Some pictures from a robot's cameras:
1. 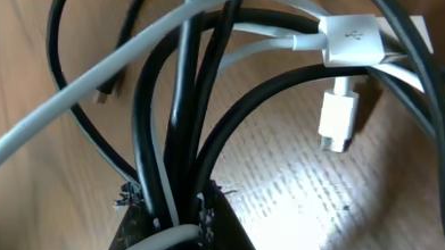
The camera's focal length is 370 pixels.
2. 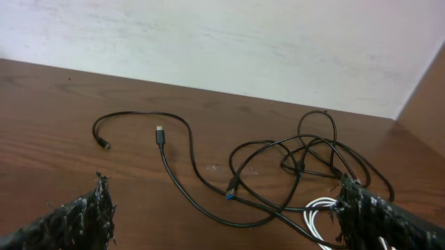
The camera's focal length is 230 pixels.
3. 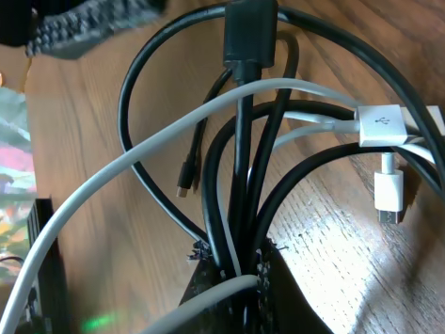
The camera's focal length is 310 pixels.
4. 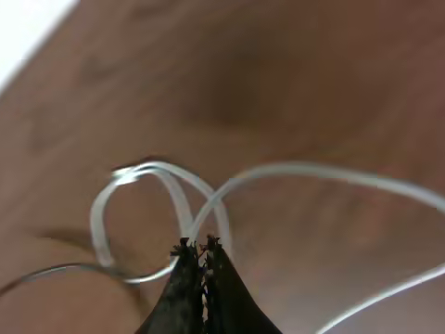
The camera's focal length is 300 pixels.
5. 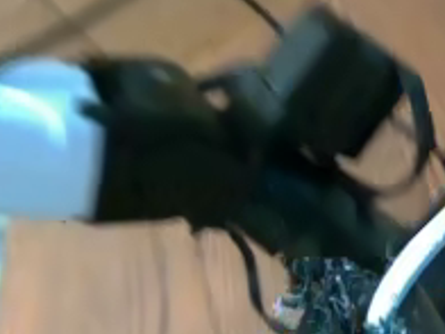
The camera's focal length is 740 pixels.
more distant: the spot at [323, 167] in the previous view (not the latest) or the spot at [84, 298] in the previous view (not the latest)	spot at [84, 298] in the previous view (not the latest)
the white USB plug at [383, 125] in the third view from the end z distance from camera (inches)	3.7
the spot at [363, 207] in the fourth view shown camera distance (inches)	8.6
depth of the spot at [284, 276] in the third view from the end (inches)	2.7
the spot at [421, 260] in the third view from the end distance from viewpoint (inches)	4.6
